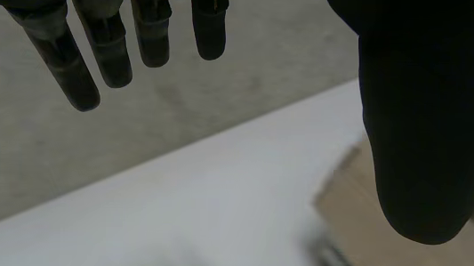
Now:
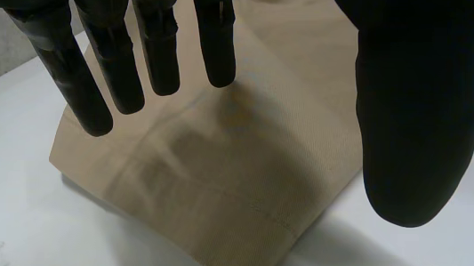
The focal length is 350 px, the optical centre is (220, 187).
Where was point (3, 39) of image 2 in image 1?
[43, 166]
